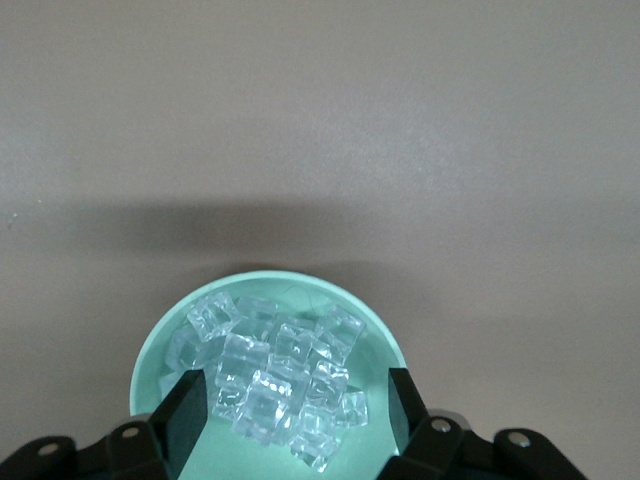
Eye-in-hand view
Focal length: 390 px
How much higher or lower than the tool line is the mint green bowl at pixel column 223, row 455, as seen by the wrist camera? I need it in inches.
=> Down: 2.5 inches
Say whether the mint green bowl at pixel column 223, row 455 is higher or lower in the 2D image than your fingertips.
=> Lower
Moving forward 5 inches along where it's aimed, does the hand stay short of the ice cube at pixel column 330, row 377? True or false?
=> False
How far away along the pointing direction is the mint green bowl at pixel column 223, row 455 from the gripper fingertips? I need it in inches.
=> About 1.7 inches
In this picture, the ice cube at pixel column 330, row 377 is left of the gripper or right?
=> Right
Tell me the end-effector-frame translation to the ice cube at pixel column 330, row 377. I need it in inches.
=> Right: 0.6 inches, then down: 0.8 inches, then forward: 1.9 inches
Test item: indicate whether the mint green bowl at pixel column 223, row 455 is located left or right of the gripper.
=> Left
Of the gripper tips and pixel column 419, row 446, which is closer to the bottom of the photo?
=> Pixel column 419, row 446
